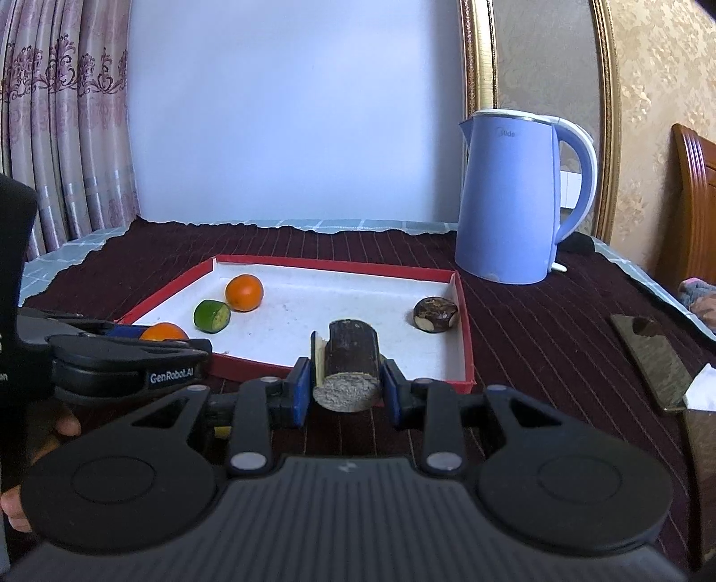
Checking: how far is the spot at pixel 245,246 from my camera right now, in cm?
It's 57.9 centimeters away.
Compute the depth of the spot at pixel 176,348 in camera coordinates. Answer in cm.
The camera is 15.1 centimeters from the spot at pixel 176,348.
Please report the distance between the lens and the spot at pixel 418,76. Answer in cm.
About 75.3 centimeters from the camera.
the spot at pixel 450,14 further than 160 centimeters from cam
no
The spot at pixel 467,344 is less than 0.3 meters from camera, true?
yes
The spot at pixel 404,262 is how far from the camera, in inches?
About 19.5 inches from the camera.
